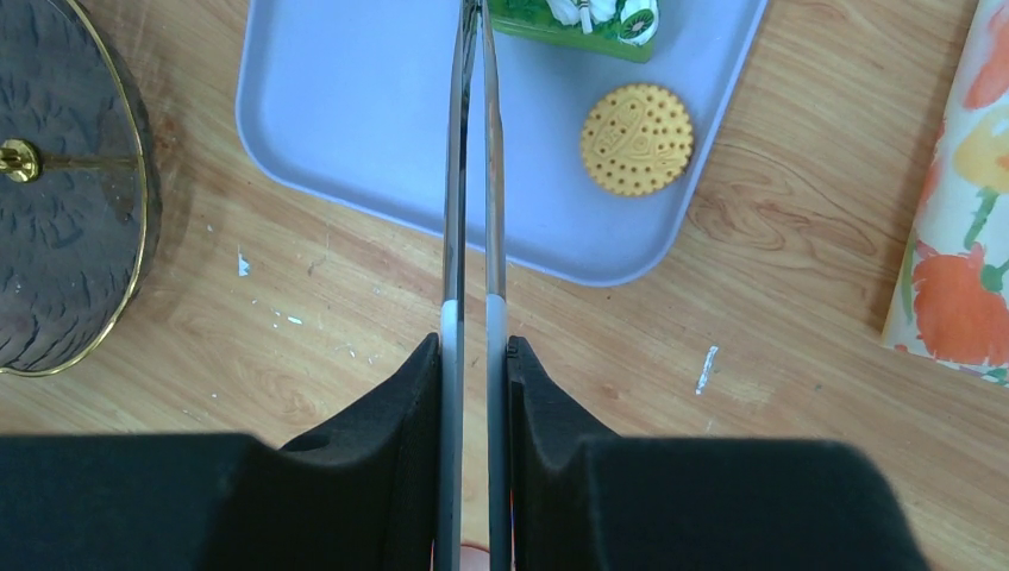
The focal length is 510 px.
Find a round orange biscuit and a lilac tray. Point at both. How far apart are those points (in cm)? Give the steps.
Round orange biscuit: at (639, 130), depth ≈ 21.8 cm
Lilac tray: at (342, 101), depth ≈ 25.2 cm
Difference across the image ≈ 14.0 cm
Depth difference = 25.2 − 21.8 = 3.4 cm
Distance = √(difference across the image² + depth difference²) = √(14.0² + 3.4²) = 14.4 cm
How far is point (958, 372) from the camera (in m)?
0.23
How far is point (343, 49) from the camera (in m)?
0.25
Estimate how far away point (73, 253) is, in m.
0.31
